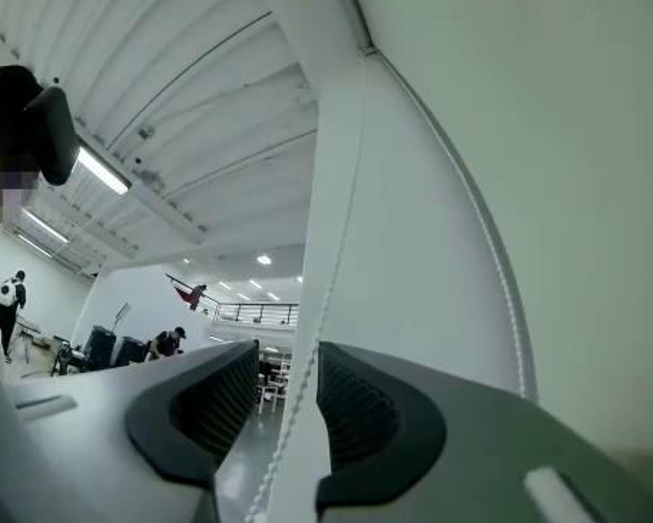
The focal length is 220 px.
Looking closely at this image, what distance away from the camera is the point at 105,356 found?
8.123 ft

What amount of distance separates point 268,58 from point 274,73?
0.089 metres

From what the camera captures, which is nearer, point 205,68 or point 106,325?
point 205,68

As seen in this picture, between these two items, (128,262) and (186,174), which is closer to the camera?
(186,174)

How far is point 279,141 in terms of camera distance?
123.2 centimetres

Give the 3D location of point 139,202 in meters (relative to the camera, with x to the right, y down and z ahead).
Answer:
(-1.703, -0.519, 1.482)

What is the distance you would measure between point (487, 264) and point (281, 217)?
71.28 inches

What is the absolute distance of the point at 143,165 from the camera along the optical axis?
1307mm

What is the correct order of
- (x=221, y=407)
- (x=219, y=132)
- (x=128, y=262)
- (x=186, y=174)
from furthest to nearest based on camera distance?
(x=128, y=262) > (x=186, y=174) > (x=219, y=132) > (x=221, y=407)

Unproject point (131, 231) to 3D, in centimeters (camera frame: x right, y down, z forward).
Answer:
(-265.8, -36.6, 220.7)

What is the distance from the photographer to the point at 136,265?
2627 mm

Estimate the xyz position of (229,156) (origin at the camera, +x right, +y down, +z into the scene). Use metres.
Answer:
(-0.672, -0.745, 1.320)

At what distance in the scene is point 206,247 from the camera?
6.661 ft

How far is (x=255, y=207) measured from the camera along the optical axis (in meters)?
1.802

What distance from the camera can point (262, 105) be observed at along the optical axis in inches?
40.05

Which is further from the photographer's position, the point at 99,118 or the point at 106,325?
the point at 106,325

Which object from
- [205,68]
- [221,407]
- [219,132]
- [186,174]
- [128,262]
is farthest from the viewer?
[128,262]

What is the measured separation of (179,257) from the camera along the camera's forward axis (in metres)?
2.257

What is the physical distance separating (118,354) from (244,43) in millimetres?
4908

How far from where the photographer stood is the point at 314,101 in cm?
101.3

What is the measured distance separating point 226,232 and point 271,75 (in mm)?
1528

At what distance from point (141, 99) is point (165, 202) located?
1.045 metres

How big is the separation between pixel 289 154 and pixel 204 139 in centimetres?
61.4
